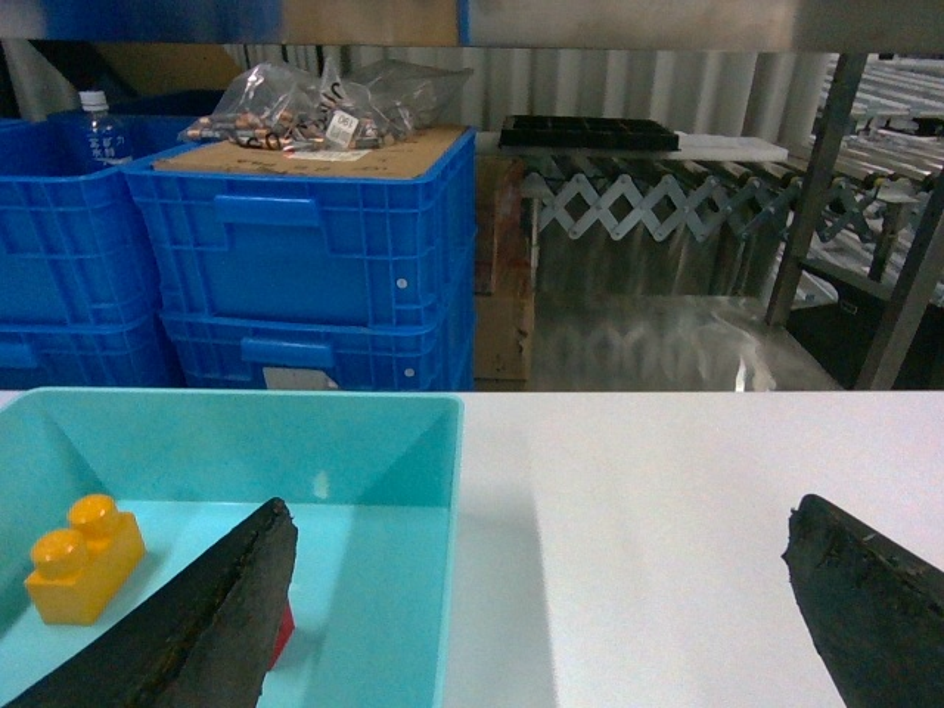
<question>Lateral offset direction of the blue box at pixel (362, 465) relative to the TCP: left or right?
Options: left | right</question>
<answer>left</answer>
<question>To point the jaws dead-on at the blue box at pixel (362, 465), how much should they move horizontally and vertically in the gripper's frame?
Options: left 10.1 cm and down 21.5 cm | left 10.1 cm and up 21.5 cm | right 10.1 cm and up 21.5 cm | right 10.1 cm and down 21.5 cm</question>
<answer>left 10.1 cm and down 21.5 cm</answer>
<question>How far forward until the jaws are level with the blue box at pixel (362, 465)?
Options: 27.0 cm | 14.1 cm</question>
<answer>27.0 cm</answer>
